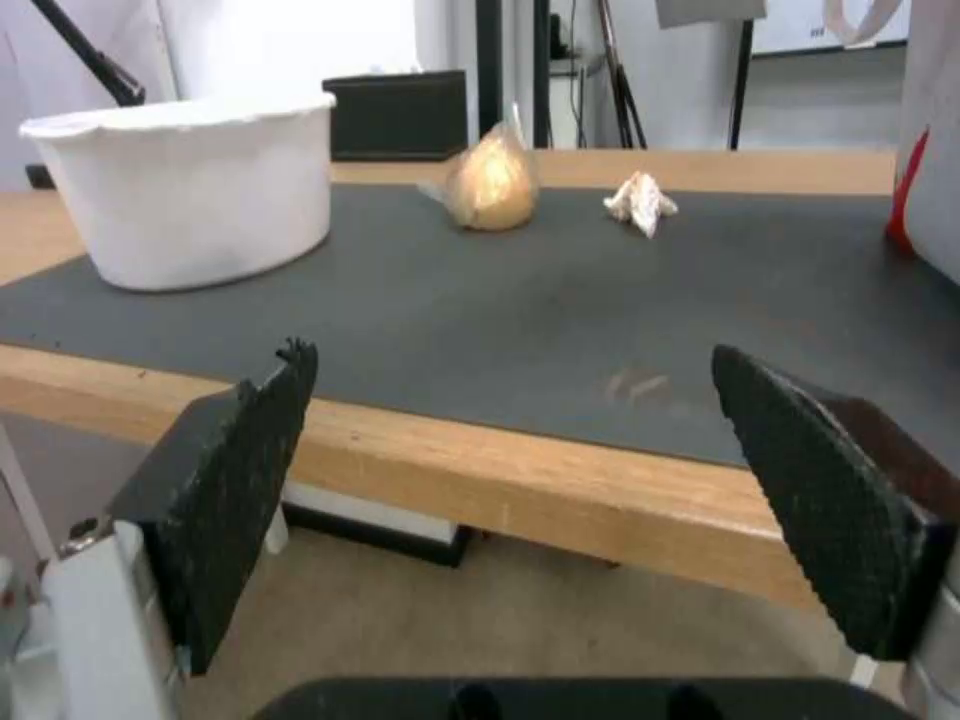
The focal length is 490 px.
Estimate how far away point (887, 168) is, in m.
0.581
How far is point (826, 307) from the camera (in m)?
0.305
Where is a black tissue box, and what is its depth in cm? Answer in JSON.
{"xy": [388, 116], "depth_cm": 74.7}
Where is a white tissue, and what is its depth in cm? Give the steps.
Location: (638, 203)
Edges: (622, 185), (657, 224)
Size in the image = sqrt((657 - 622)^2 + (224 - 185)^2) = 52 px
True size: about 4.8 cm
Depth = focal length * true size / size in the image = 490 * 4.8 / 52 = 45.2 cm
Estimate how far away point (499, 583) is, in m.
1.163
